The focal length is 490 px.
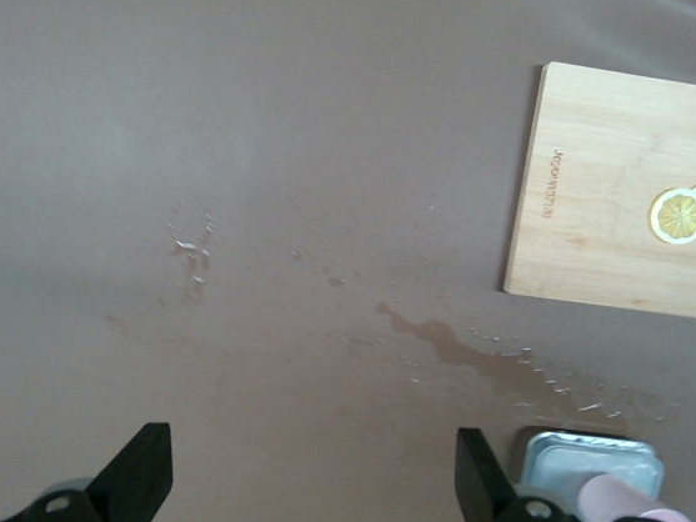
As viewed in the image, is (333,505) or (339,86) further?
(333,505)

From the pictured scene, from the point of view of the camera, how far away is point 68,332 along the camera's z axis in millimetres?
509

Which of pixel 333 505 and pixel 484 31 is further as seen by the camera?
pixel 333 505

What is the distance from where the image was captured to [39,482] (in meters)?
0.525

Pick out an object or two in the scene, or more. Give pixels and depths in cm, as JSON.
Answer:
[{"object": "cup", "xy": [626, 496], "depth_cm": 47.0}]

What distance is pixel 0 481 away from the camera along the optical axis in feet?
1.713

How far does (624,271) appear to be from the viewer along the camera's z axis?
0.525 m

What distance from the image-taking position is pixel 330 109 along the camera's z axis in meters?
0.499

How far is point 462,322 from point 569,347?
12.6cm

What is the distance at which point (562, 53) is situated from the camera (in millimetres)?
506

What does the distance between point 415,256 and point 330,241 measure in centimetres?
9.2

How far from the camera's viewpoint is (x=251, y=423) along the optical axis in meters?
0.531

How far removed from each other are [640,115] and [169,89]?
0.488 metres

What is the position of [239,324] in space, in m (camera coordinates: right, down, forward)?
(-0.117, 0.068, 0.518)

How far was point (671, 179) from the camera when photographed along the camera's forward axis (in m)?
0.516

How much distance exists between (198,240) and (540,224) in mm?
363

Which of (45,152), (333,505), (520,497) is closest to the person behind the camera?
(520,497)

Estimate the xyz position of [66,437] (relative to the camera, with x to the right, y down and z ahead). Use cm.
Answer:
(-30.8, 19.4, 52.1)
